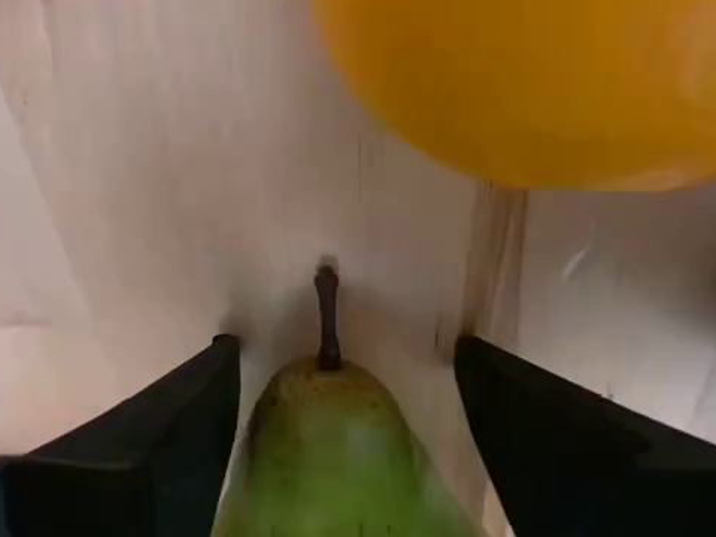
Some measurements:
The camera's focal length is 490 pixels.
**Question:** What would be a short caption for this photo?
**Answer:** Gripper reaching for a green pear

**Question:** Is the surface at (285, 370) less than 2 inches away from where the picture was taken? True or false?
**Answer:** False.

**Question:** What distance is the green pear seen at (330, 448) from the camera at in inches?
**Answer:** 3.6

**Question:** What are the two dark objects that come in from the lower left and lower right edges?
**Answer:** They are the fingers of the gripper.

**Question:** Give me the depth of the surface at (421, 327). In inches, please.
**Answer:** 4.1

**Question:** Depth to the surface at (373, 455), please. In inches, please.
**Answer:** 3.7

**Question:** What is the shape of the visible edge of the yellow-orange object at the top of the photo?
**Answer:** Curved and rounded

